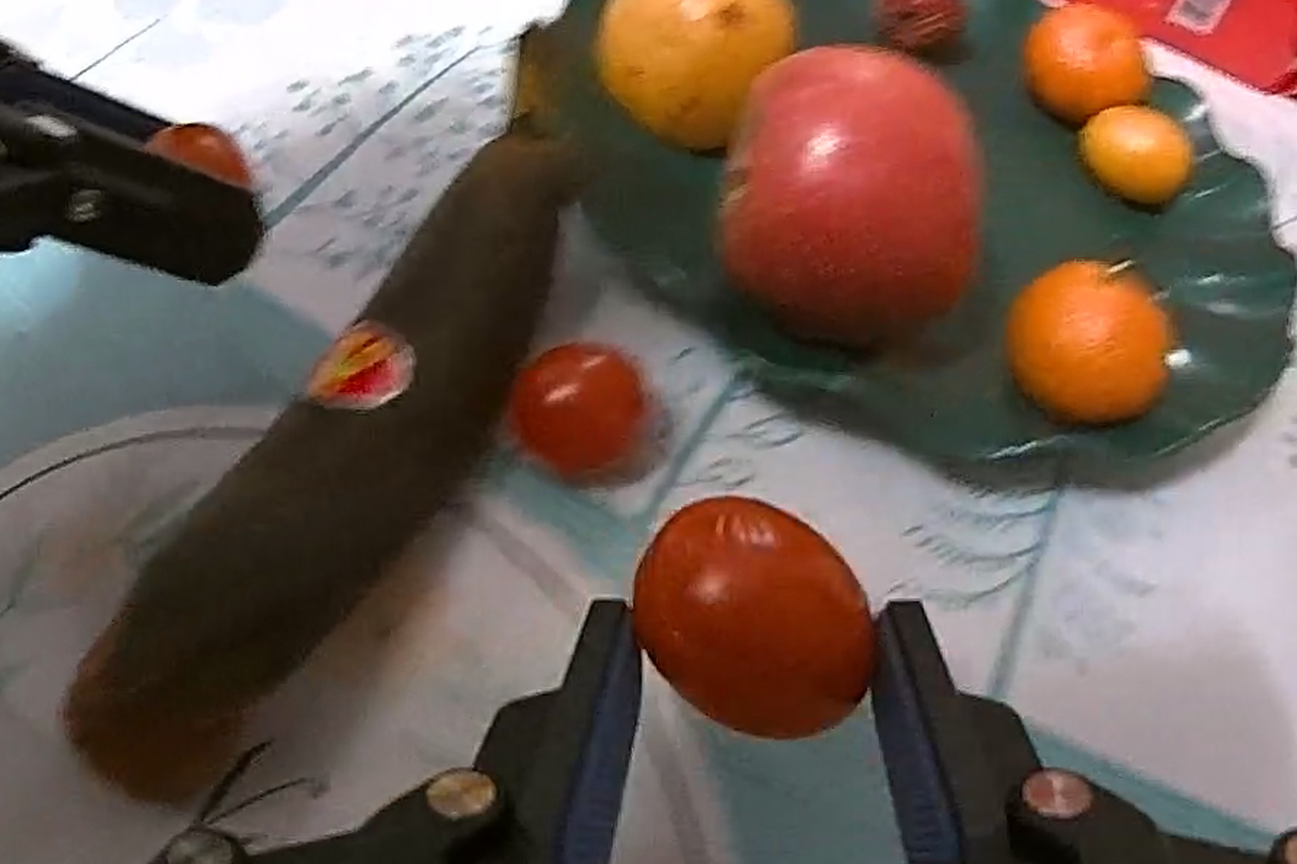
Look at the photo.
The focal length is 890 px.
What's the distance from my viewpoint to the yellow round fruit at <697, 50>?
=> 0.213 meters.
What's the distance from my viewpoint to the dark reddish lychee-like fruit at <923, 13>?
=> 0.287 meters.
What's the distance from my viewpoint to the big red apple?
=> 0.168 meters.
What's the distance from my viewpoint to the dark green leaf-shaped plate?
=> 0.253 meters.
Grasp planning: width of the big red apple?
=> 0.053 meters wide.
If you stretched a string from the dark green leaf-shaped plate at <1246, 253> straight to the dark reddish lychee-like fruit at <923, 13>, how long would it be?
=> About 0.137 meters, straight-line.
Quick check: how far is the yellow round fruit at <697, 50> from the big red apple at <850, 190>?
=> About 0.073 meters.
